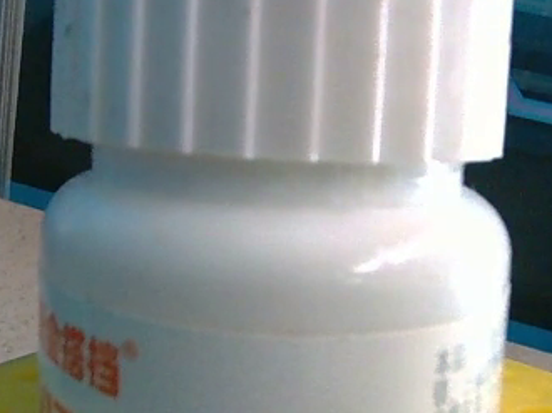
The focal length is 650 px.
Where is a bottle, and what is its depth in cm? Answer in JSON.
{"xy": [271, 392], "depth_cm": 4.3}
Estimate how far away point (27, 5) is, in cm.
71.1
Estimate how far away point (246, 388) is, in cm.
4.3
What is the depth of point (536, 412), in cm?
7.0
